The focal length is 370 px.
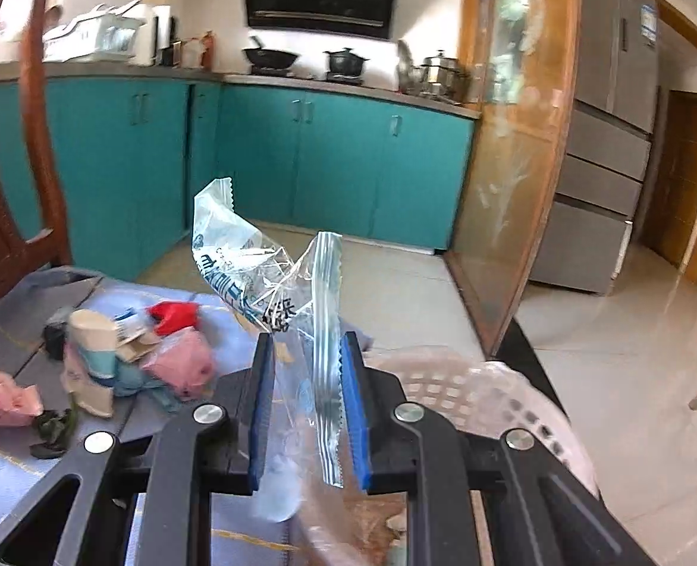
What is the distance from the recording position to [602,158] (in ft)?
4.835

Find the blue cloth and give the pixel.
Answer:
[18,467]

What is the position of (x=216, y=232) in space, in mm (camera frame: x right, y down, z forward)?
(-64, -24, 169)

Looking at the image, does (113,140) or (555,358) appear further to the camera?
(555,358)

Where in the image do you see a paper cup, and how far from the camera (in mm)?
(92, 360), 265 mm

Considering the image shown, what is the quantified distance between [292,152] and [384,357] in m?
1.551

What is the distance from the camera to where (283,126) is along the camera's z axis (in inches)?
64.85

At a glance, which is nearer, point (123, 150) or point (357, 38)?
point (123, 150)

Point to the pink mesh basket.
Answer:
(511,402)

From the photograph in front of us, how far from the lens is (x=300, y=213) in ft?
6.079

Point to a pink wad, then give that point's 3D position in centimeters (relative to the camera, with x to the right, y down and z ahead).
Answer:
(184, 360), at (-14.8, 7.4, 30.7)

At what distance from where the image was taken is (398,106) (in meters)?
1.591

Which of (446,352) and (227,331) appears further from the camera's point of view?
(227,331)

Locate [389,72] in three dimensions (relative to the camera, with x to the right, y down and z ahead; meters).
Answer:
(0.274, -1.241, 1.920)

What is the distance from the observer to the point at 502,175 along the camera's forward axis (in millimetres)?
1312

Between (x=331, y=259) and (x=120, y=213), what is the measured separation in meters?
1.130

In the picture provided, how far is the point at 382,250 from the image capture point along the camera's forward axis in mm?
1880

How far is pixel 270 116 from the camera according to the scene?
1623 mm

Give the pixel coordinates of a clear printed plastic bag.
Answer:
(256, 283)

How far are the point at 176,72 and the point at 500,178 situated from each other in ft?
4.312

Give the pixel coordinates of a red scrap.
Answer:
(172, 315)

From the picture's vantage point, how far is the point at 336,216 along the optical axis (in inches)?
72.95

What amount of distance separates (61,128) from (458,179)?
168.7 centimetres
